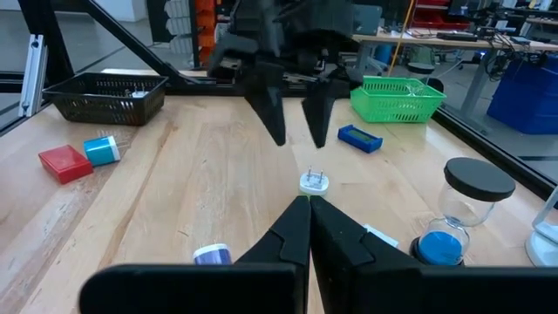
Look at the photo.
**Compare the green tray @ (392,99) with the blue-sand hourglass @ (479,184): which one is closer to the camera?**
That's the blue-sand hourglass.

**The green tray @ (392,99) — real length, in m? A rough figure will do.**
Maybe 0.16 meters.

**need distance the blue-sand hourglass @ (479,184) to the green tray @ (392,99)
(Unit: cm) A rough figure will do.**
Looks like 32 centimeters.

